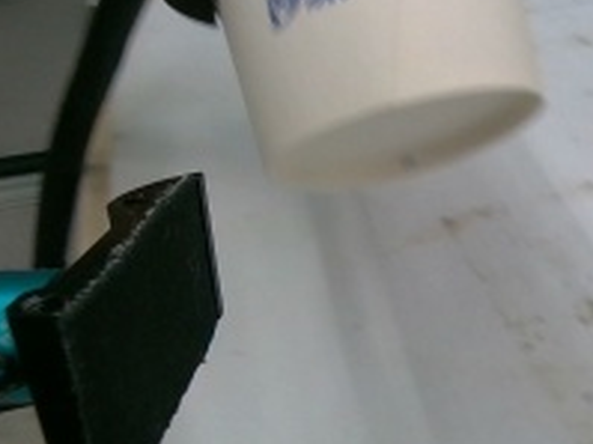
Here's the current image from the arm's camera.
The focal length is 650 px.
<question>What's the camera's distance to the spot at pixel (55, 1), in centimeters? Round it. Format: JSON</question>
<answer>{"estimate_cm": 224}</answer>
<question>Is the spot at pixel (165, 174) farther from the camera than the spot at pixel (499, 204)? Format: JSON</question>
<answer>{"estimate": true}</answer>
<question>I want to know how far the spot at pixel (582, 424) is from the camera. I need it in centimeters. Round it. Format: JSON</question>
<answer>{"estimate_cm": 19}</answer>
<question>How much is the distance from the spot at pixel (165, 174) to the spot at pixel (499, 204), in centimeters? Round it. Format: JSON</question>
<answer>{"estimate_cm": 16}</answer>
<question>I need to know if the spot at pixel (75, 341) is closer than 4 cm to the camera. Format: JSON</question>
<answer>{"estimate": false}</answer>
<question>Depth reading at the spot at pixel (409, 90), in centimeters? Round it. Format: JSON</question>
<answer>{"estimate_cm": 10}</answer>
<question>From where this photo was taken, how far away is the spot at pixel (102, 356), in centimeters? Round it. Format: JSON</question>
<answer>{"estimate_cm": 8}</answer>
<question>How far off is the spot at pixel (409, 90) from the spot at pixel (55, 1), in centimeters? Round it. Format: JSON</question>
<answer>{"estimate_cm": 237}</answer>
